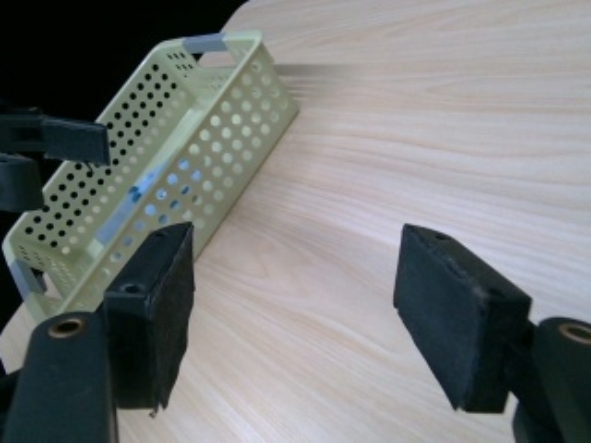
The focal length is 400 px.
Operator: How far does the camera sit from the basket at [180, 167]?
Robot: About 31.9 cm
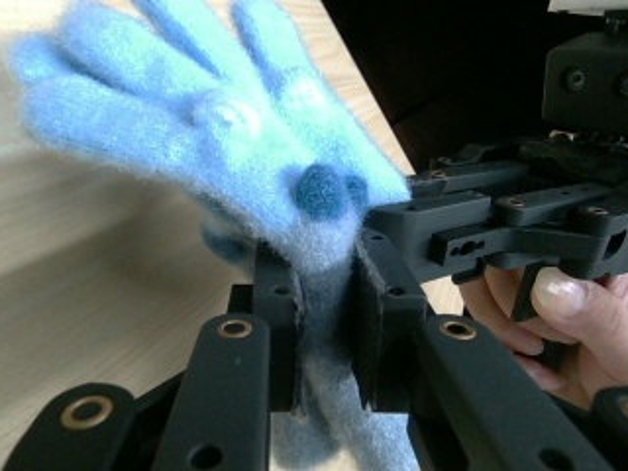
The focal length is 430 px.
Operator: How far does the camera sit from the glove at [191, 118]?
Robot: About 8.3 cm
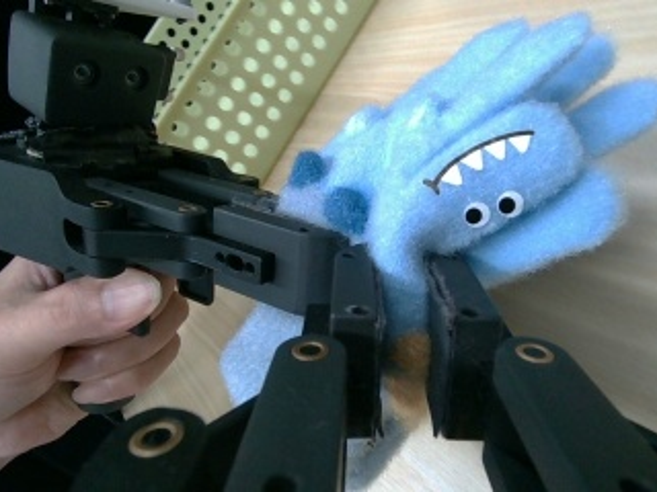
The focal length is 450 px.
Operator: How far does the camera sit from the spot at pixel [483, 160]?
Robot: About 8.2 cm
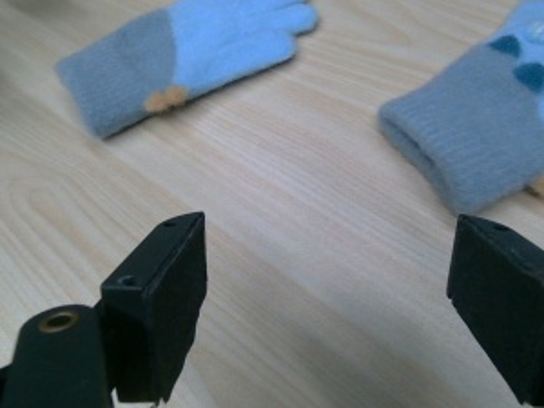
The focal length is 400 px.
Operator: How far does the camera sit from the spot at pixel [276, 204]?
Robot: About 15.6 cm
